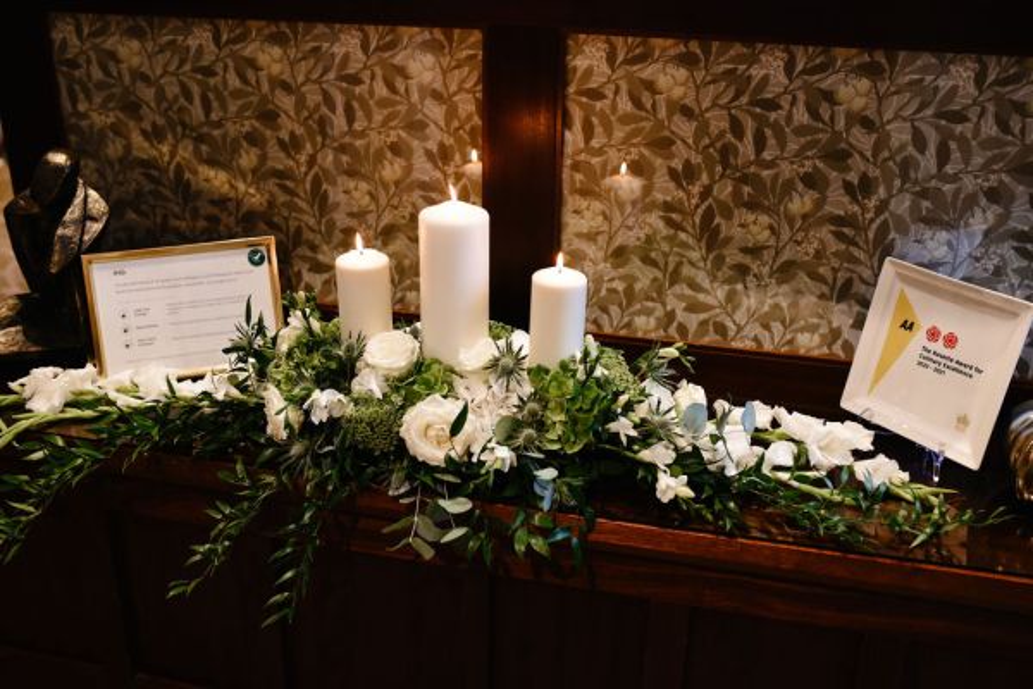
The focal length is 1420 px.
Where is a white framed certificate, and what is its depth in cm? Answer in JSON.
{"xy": [937, 359], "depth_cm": 153.4}
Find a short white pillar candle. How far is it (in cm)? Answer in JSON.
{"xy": [556, 314], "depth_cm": 149.3}
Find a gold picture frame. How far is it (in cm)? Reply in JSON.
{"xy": [162, 255], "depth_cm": 168.1}
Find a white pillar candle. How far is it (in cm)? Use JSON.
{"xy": [453, 278], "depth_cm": 151.7}
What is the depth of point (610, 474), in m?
1.511
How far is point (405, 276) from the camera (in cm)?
179.8
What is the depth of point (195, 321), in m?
1.701
